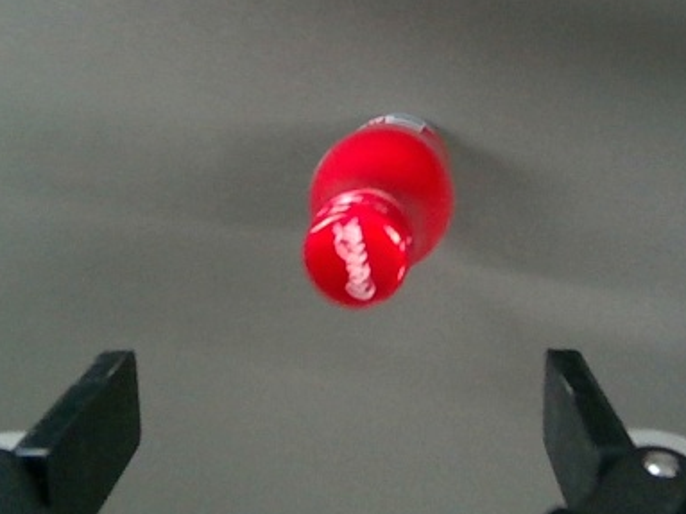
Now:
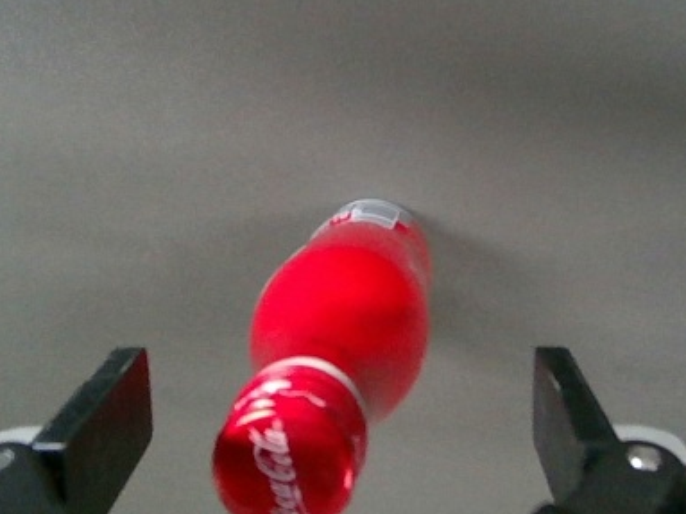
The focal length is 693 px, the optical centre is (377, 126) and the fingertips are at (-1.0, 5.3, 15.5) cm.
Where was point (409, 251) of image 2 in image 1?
[436, 147]
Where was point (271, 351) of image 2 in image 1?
[338, 188]
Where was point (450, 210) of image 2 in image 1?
[470, 126]
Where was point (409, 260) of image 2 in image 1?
[437, 150]
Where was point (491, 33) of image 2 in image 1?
out of view
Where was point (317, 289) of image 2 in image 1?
[368, 154]
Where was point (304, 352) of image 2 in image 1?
[366, 188]
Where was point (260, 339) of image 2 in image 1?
[326, 184]
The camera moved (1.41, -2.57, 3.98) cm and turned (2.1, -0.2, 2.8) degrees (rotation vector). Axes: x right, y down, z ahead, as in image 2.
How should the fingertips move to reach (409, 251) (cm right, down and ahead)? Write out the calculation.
Match in image 1: (436, 147)
Lens distortion: small
With the camera's turn undone = (436, 147) rotated by (-2.1, 0.2, -2.8) degrees = (440, 169)
Parallax in y = 169 − 251 = -82 px
Pixels from centre = 169 − 126 = 43 px
Depth = (focal length × move down − pixels from centre × move ahead) / parallax = (693 × (-2.57) − 43 × 3.98) / (-82) = (-1781.01 − 171.14) / (-82) = -1952.15 / (-82) = 23.8 cm
Right of the camera = (x − centre x) × depth / focal length = (409 − 377) × 23.8 / 693 = 1.1 cm
Down from the camera = (y − centre y) × depth / focal length = (251 − 126) × 23.8 / 693 = 4.3 cm
From the fingertips = (right, down, depth) − fingertips = (1.1, 4.3, 23.8) − (-1.0, 5.3, 15.5) = (2.1, -1.0, 8.3) cm
Would the fingertips close on that exact spot? no
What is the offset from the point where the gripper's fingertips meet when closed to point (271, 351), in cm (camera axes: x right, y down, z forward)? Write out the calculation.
Match in image 1: (338, 188)
Lens distortion: small
With the camera's turn undone = (338, 188) rotated by (-2.1, 0.2, -2.8) degrees = (344, 215)
Parallax in y = 215 − 351 = -136 px
Pixels from centre = 215 − 126 = 89 px
Depth = (focal length × move down − pixels from centre × move ahead) / parallax = (693 × (-2.57) − 89 × 3.98) / (-136) = (-1781.01 − 354.22) / (-136) = -2135.23 / (-136) = 15.7 cm
Right of the camera = (x − centre x) × depth / focal length = (271 − 377) × 15.7 / 693 = -2.4 cm
Down from the camera = (y − centre y) × depth / focal length = (351 − 126) × 15.7 / 693 = 5.1 cm
From the fingertips = (right, down, depth) − fingertips = (-2.4, 5.1, 15.7) − (-1.0, 5.3, 15.5) = (-1.4, -0.2, 0.2) cm
Would the fingertips close on that exact spot? yes
